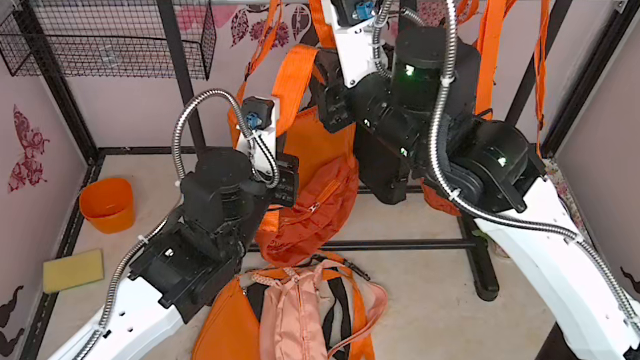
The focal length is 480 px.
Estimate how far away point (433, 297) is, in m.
0.963
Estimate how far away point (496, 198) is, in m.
0.412
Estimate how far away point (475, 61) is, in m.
0.388
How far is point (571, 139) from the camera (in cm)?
120.4
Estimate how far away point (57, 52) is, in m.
1.066
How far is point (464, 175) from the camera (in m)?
0.415
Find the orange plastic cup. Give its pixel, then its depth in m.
(102, 200), 1.126 m
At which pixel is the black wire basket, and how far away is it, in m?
(171, 37), 0.716 m
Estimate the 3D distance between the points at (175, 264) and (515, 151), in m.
0.341
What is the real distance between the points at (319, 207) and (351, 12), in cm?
46.7
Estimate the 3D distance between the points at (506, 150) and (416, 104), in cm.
9.0
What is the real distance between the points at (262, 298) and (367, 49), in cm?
60.5
